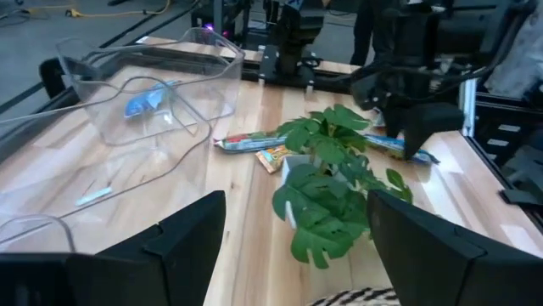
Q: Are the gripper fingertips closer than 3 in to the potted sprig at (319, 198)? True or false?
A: False
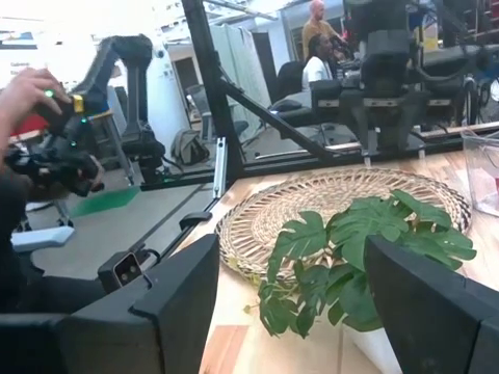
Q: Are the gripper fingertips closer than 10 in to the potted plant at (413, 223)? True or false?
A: True
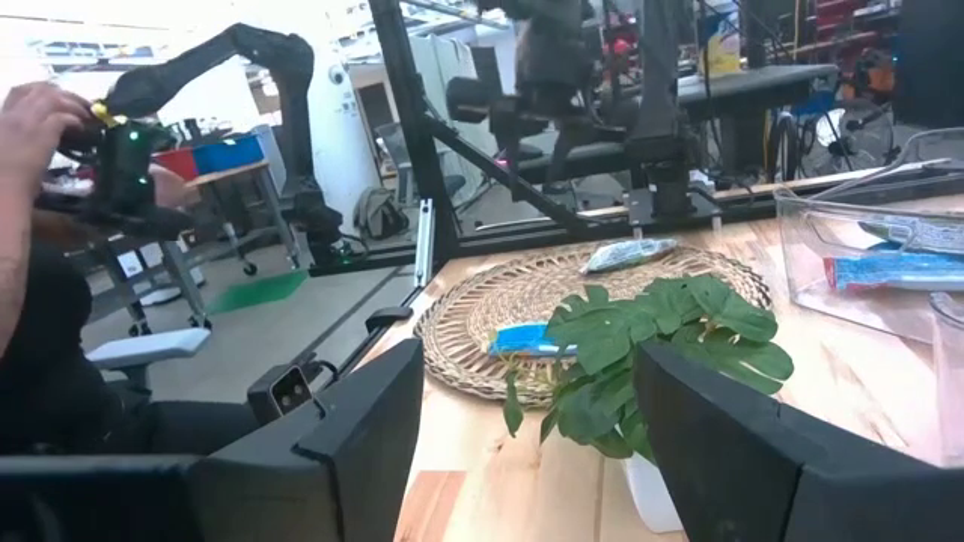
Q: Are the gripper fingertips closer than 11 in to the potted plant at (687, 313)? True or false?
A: True
